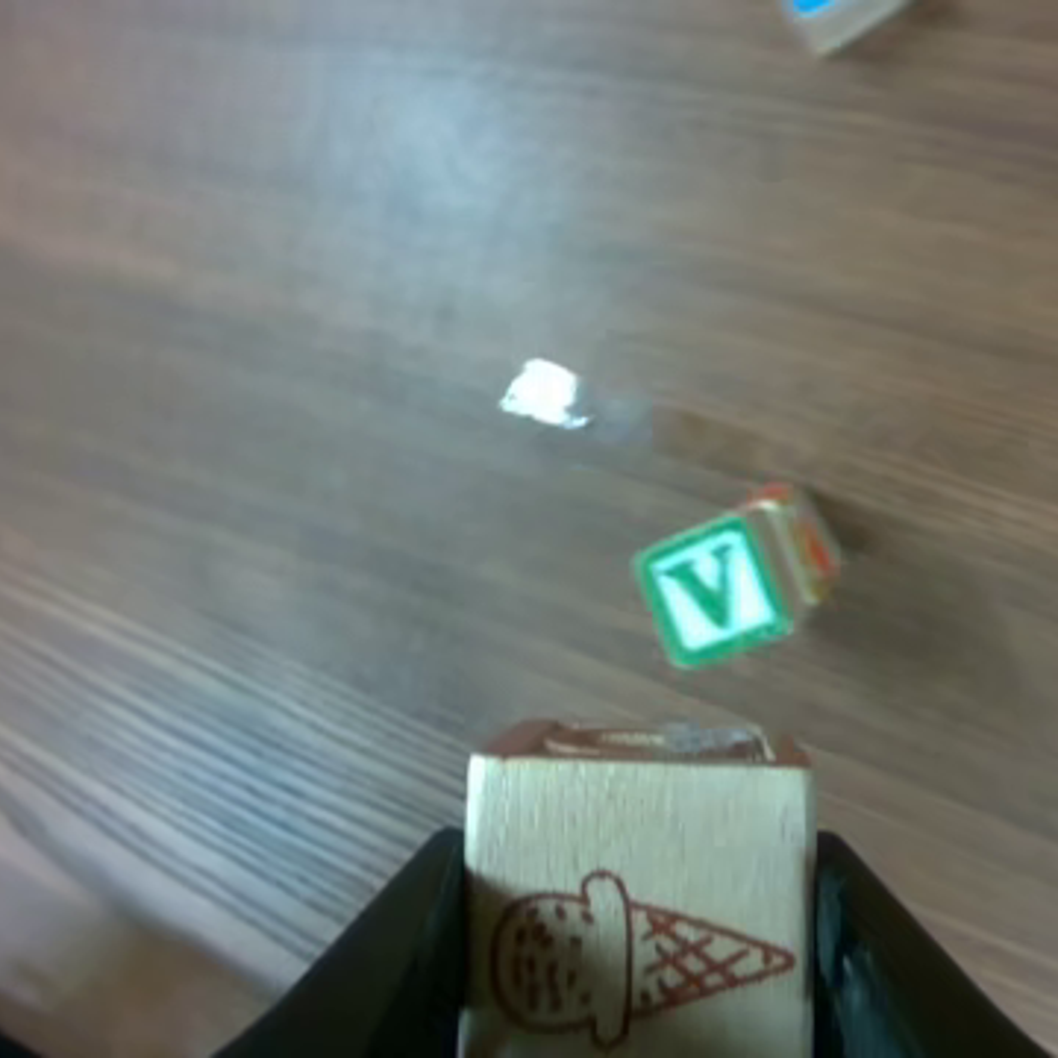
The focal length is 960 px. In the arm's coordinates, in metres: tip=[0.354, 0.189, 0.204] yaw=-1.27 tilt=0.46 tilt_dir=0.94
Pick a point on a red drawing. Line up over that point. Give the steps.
Red drawing: at (603, 959)
Going straight down, the gripper lands at: (640, 876)
Error right in the image ≈ 0.000 m
Error up in the image ≈ -0.002 m
Image right, in the arm's axes = (cos(yaw), sin(yaw)) = (cos(-1.27), sin(-1.27)) = (0.296, -0.955)
Image up, in the arm's axes = (-sin(yaw), cos(yaw)) = (0.955, 0.296)
Move = error right × image right + error up × image up = 0.000 × (0.296, -0.955) + (-0.002) × (0.955, 0.296) = (-0.002, -0.001) m
New position = tip + move = (0.354, 0.189) + (-0.002, -0.001) = (0.352, 0.188) m
Distance to move = √((-0.002)² + (-0.001)²) = 0.002 m
Lined up already (within 0.02 m)? 0.002 < 0.02, so yes
